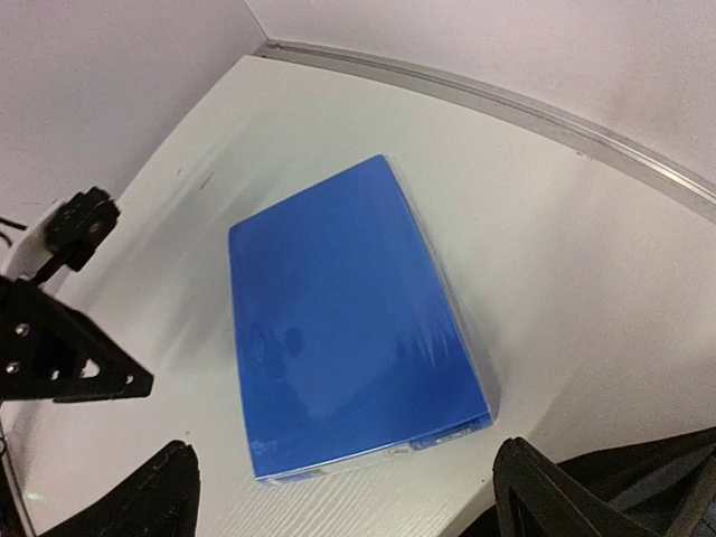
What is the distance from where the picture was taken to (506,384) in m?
0.218

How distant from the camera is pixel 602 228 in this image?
0.757 feet

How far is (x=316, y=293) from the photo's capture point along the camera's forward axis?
0.283 metres

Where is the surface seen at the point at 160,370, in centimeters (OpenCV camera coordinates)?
(-17.5, 9.4, 31.9)

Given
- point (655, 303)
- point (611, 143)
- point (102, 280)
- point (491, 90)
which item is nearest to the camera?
point (655, 303)

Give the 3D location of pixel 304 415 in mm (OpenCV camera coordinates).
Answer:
(-30, 97, 242)

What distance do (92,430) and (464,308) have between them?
38.7 cm

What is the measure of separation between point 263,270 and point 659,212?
0.313 meters

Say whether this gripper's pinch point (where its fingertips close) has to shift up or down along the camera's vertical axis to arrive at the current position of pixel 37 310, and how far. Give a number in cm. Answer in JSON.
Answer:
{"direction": "up", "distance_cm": 3.0}

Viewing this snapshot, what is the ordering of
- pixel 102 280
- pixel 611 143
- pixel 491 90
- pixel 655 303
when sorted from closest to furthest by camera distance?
pixel 655 303 → pixel 611 143 → pixel 491 90 → pixel 102 280

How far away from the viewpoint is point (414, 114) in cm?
33.0

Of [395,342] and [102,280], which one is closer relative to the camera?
[395,342]

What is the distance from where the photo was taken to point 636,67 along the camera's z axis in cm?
20.0

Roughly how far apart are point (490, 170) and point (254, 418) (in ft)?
0.837

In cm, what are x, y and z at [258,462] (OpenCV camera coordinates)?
(-6.2, 13.2, 23.6)

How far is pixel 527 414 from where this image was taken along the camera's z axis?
206mm

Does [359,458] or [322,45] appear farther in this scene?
[322,45]

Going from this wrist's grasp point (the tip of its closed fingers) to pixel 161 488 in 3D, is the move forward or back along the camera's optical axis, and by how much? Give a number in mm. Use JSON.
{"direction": "back", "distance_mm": 23}

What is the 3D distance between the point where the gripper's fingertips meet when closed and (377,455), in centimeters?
14.4

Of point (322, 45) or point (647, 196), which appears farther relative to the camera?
point (322, 45)

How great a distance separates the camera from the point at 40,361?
157 mm

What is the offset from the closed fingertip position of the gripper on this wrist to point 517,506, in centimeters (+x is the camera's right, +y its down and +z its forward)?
(4.1, 1.0, -1.4)

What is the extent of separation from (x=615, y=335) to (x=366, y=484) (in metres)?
0.187

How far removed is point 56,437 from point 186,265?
28.4 cm

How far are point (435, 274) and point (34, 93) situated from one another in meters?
0.496

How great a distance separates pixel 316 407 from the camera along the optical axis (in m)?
0.242

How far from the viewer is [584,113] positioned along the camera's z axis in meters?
0.275
